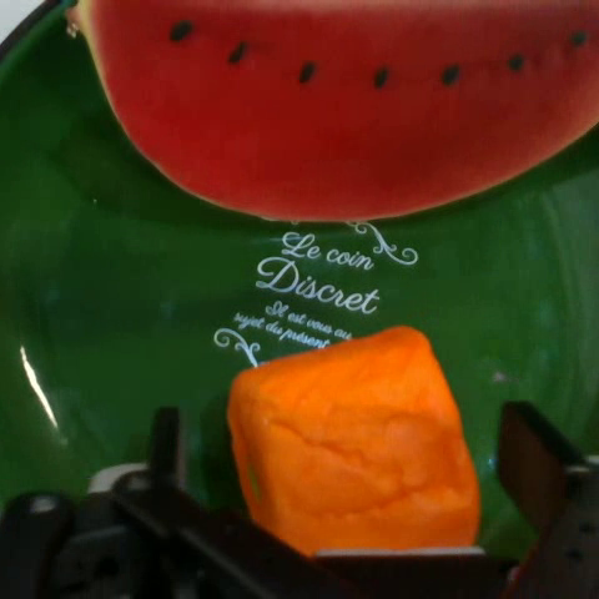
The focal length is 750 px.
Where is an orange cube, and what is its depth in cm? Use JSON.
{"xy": [356, 438], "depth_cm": 17.1}
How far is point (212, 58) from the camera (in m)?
0.181
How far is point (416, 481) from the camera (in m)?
0.169
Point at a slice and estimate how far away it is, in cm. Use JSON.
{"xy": [338, 114], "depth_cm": 19.9}
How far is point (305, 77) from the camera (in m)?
0.188
